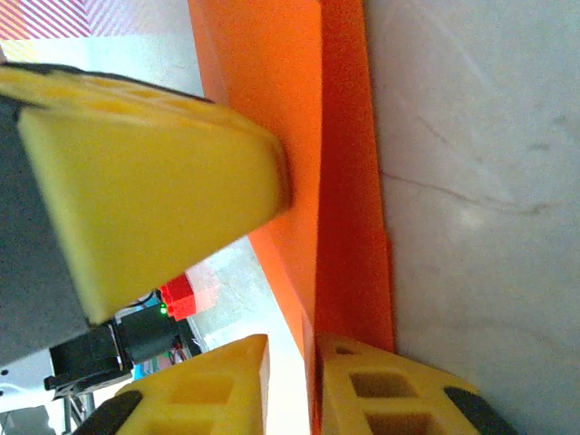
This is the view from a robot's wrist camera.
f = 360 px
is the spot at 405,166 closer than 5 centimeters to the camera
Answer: no
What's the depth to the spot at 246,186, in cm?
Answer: 6.3 centimeters
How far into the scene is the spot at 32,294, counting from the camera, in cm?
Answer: 6.0 centimeters
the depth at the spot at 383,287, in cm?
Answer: 7.5 centimeters
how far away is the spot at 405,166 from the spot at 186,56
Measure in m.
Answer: 0.126 meters
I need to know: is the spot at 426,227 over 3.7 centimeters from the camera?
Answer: yes
